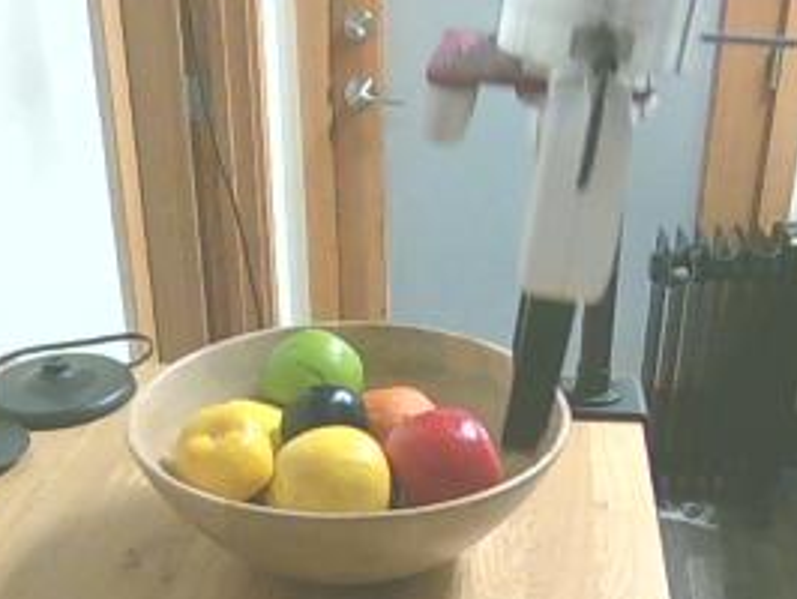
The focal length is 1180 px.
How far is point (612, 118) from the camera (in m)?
0.46
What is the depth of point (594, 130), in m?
0.45
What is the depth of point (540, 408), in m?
0.57
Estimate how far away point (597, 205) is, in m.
0.47
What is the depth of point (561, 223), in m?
0.47
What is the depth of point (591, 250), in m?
0.48
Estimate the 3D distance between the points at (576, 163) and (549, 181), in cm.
1.2
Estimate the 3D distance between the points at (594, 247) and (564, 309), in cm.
6.1
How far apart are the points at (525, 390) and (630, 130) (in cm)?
14.5
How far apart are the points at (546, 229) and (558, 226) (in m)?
0.005
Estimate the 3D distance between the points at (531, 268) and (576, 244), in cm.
2.1
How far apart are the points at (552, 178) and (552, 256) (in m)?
0.03
